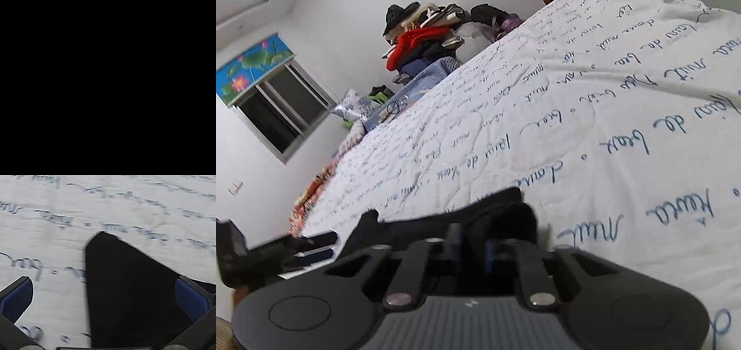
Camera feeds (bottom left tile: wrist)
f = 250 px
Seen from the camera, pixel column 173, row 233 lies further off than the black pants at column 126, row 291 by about 9 centimeters.
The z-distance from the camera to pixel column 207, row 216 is 37 centimeters.
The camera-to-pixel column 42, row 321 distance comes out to 19 centimeters.
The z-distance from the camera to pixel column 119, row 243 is 26 centimeters.
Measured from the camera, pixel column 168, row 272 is 26 centimeters away.
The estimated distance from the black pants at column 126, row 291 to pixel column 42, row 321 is 8 centimeters.
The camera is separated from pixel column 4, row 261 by 21 centimeters.
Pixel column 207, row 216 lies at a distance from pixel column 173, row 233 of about 10 centimeters.
